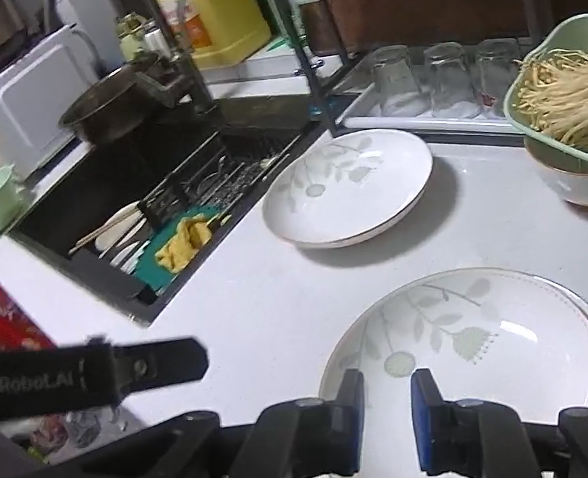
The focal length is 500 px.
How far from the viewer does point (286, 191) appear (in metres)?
0.557

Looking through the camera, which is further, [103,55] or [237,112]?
[103,55]

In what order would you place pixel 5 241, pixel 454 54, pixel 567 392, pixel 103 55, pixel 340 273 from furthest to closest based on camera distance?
pixel 103 55 > pixel 5 241 > pixel 454 54 > pixel 340 273 > pixel 567 392

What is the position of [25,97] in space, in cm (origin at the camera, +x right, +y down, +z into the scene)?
(-66.1, -33.6, 105.2)

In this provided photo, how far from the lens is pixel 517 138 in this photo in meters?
0.481

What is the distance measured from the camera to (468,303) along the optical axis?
0.338m

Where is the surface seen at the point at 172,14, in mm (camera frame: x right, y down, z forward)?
(-251, -433, 891)

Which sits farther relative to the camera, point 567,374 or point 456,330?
point 456,330

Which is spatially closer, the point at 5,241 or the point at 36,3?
the point at 5,241

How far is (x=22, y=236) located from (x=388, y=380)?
84.2cm

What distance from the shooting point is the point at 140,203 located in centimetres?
79.1

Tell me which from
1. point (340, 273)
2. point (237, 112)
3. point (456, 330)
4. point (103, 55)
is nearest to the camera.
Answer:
point (456, 330)

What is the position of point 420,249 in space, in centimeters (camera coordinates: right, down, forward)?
(11.3, 0.9, 43.9)

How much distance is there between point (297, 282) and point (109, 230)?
0.708m

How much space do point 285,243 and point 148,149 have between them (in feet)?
2.338

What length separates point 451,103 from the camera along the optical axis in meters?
0.558

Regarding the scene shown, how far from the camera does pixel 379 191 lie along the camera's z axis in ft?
1.708

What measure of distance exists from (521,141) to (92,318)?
53.8cm

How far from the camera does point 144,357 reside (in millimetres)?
170

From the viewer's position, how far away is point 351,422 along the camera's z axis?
96 millimetres

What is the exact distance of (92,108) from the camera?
1088 mm

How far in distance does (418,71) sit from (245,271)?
0.317 metres

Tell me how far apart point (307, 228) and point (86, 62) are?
95.0cm
